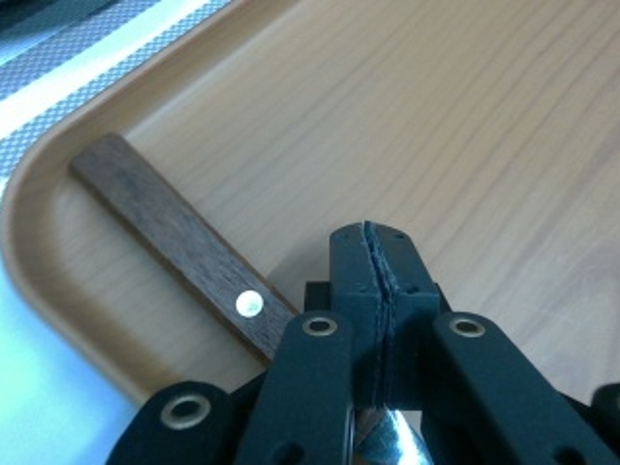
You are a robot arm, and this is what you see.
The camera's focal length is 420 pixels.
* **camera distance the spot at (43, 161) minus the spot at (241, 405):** 50 millimeters
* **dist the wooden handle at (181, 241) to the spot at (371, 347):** 57 millimeters
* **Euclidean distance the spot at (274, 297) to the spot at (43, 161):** 69 millimeters
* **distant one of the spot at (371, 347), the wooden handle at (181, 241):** The wooden handle at (181, 241)
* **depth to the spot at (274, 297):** 105 millimeters
